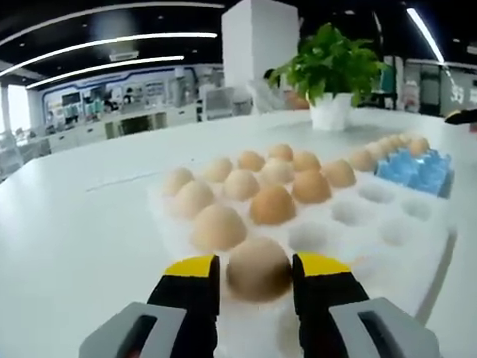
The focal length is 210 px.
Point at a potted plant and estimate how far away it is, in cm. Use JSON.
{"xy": [335, 71], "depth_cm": 54.4}
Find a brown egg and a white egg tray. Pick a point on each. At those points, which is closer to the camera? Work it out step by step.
Brown egg: at (272, 207), depth ≈ 17.0 cm
White egg tray: at (383, 227), depth ≈ 14.5 cm
Comparison: 14.5 < 17.0
Closer: white egg tray
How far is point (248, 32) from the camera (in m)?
3.051
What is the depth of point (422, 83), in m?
4.041
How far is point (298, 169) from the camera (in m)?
0.265
